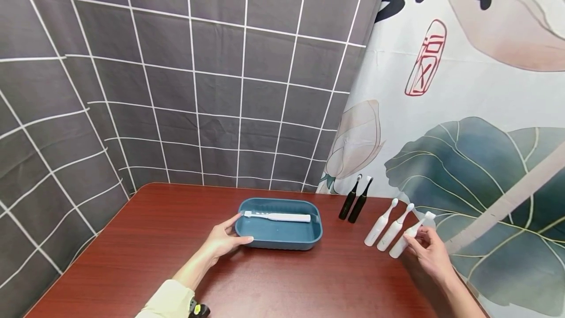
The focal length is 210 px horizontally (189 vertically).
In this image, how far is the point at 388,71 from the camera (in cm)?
55.5

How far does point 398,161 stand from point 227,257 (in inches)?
25.38

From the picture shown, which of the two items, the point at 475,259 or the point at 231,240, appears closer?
the point at 231,240

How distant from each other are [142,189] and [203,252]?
42.6cm

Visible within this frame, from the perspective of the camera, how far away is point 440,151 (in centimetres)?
66.9

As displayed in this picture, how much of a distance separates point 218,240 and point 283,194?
364mm

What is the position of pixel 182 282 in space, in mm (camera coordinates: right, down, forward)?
(-185, 262, 395)

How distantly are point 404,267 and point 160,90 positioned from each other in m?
0.853

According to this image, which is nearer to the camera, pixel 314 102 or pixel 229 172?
pixel 314 102

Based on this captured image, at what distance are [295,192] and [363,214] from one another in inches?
10.04

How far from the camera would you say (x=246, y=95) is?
59.0cm

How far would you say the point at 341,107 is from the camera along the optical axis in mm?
603

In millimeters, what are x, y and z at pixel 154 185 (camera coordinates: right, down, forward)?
(-445, 104, 735)

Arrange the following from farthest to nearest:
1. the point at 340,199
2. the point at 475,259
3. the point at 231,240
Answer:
the point at 340,199, the point at 475,259, the point at 231,240

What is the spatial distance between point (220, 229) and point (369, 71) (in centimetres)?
59.8

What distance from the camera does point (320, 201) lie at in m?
0.769

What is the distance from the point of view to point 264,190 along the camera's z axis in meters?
0.798

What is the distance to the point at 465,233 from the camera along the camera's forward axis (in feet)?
1.905

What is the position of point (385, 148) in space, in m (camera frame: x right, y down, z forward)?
(0.354, -0.040, 0.696)

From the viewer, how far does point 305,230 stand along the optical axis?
0.635 m

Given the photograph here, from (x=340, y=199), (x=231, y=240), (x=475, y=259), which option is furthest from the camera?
(x=340, y=199)

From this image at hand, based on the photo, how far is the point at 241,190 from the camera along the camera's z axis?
0.786 m

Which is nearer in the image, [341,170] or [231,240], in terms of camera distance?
[231,240]
